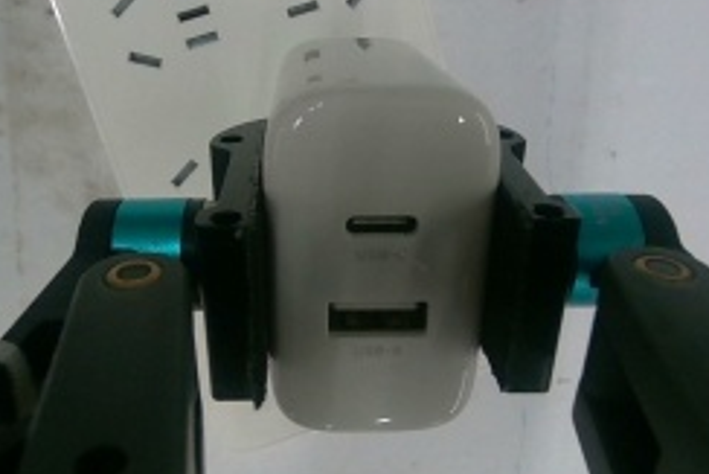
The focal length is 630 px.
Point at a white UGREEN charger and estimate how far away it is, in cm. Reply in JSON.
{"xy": [382, 141], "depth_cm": 7.1}
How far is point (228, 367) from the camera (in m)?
0.073
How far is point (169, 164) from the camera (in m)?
0.154
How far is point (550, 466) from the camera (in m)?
0.215
